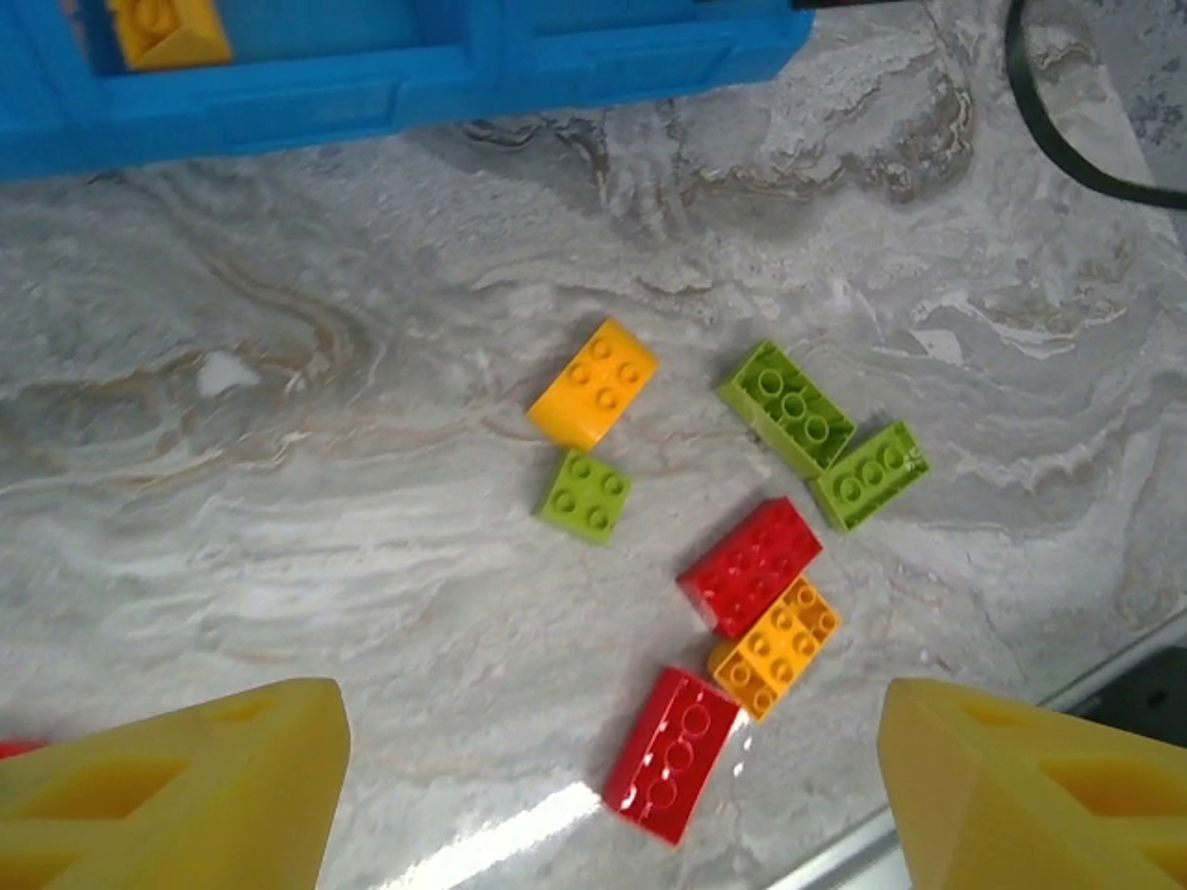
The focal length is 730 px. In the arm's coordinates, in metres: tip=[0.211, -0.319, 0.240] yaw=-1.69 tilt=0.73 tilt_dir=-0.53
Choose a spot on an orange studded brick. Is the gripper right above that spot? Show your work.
Orange studded brick: at (774, 644)
Spot straight below the gripper: (433, 637)
Gap right in the picture: about 0.148 m
Gap up in the picture: about -0.004 m
Picture right, in the arm's axes = (cos(yaw), sin(yaw)) = (cos(-1.69), sin(-1.69)) = (-0.119, -0.993)
Picture up, in the arm's axes = (-sin(yaw), cos(yaw)) = (0.993, -0.119)
Move = gap right * picture right + gap up * picture up = 0.148 * (-0.119, -0.993) + (-0.004) * (0.993, -0.119) = (-0.022, -0.146) m
New position = tip + move = (0.211, -0.319) + (-0.022, -0.146) = (0.189, -0.465) m
Distance to move = sqrt((-0.022)^2 + (-0.146)^2) = 0.148 m
Lined up (within 0.02 m)? 0.148 >= 0.02, so no
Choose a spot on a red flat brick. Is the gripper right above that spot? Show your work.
Red flat brick: at (748, 564)
Spot straight below the gripper: (433, 637)
Gap right in the picture: about 0.134 m
Gap up in the picture: about 0.030 m
Picture right, in the arm's axes = (cos(yaw), sin(yaw)) = (cos(-1.69), sin(-1.69)) = (-0.119, -0.993)
Picture up, in the arm's axes = (-sin(yaw), cos(yaw)) = (0.993, -0.119)
Move = gap right * picture right + gap up * picture up = 0.134 * (-0.119, -0.993) + 0.030 * (0.993, -0.119) = (0.014, -0.137) m
New position = tip + move = (0.211, -0.319) + (0.014, -0.137) = (0.225, -0.456) m
Distance to move = sqrt(0.014^2 + (-0.137)^2) = 0.138 m
Lined up (within 0.02 m)? 0.138 >= 0.02, so no
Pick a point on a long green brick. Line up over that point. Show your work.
Long green brick: at (787, 406)
Spot straight below the gripper: (433, 637)
Gap right in the picture: about 0.163 m
Gap up in the picture: about 0.107 m
Picture right, in the arm's axes = (cos(yaw), sin(yaw)) = (cos(-1.69), sin(-1.69)) = (-0.119, -0.993)
Picture up, in the arm's axes = (-sin(yaw), cos(yaw)) = (0.993, -0.119)
Move = gap right * picture right + gap up * picture up = 0.163 * (-0.119, -0.993) + 0.107 * (0.993, -0.119) = (0.087, -0.175) m
New position = tip + move = (0.211, -0.319) + (0.087, -0.175) = (0.298, -0.494) m
Distance to move = sqrt(0.087^2 + (-0.175)^2) = 0.195 m
Lined up before moving (within 0.02 m)? 0.195 >= 0.02, so no
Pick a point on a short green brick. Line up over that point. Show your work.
Short green brick: at (872, 473)
Spot straight below the gripper: (433, 637)
Gap right in the picture: about 0.214 m
Gap up in the picture: about 0.078 m
Picture right, in the arm's axes = (cos(yaw), sin(yaw)) = (cos(-1.69), sin(-1.69)) = (-0.119, -0.993)
Picture up, in the arm's axes = (-sin(yaw), cos(yaw)) = (0.993, -0.119)
Move = gap right * picture right + gap up * picture up = 0.214 * (-0.119, -0.993) + 0.078 * (0.993, -0.119) = (0.052, -0.222) m
New position = tip + move = (0.211, -0.319) + (0.052, -0.222) = (0.263, -0.541) m
Distance to move = sqrt(0.052^2 + (-0.222)^2) = 0.228 m
Lined up before moving (within 0.02 m)? 0.228 >= 0.02, so no
